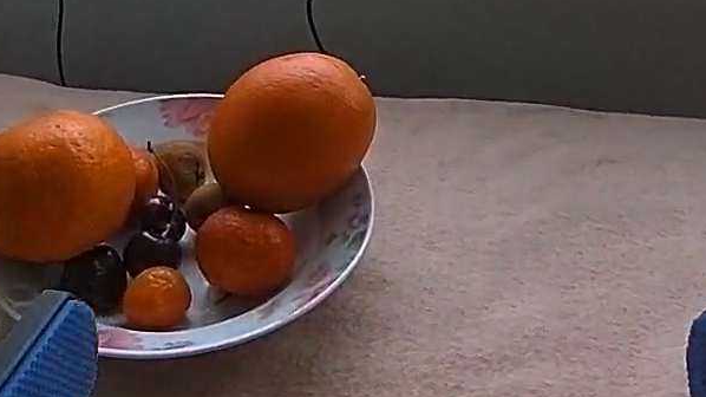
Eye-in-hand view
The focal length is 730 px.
Prompt: The large orange @ <293, 127> narrower than 1.5 inches?
Response: Nope

Prompt: In this photo, would you say the large orange @ <293, 127> is down or up from the flowered plate @ <332, 234>?
Response: Up

